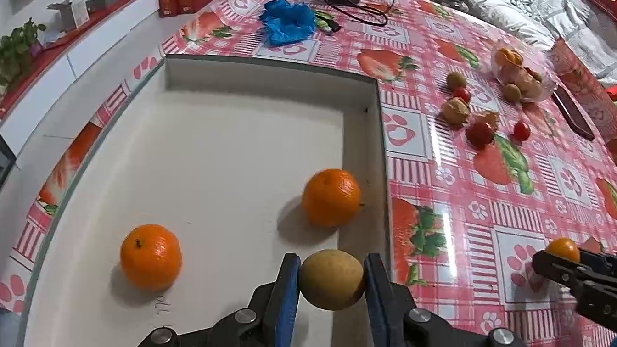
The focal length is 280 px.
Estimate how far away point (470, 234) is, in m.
0.196
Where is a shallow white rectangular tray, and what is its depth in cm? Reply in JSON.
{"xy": [216, 146], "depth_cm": 20.7}
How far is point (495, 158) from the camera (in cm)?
25.4
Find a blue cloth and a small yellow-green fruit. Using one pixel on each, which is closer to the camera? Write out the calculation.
Blue cloth: at (288, 22), depth ≈ 34.1 cm
Small yellow-green fruit: at (331, 277), depth ≈ 10.3 cm
Depths: 10.3 < 34.1
Answer: small yellow-green fruit
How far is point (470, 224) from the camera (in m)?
0.201
